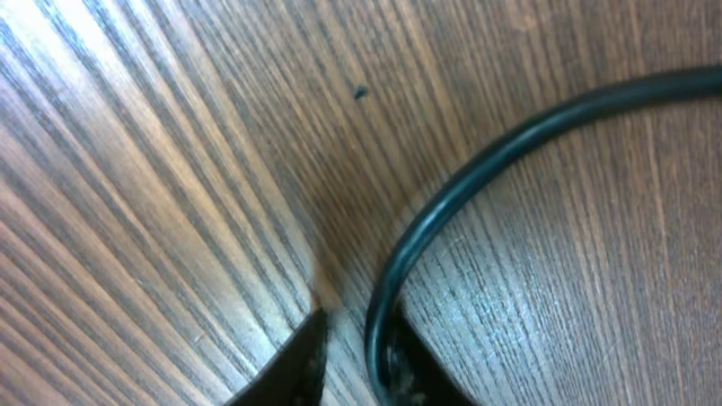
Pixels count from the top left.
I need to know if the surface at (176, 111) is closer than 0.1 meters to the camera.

Yep.

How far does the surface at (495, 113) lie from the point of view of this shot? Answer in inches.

2.8

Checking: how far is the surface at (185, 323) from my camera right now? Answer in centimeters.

9.6

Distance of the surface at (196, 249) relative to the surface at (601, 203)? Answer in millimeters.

93

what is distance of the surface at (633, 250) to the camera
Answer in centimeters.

8.5

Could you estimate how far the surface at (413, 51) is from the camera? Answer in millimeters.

67

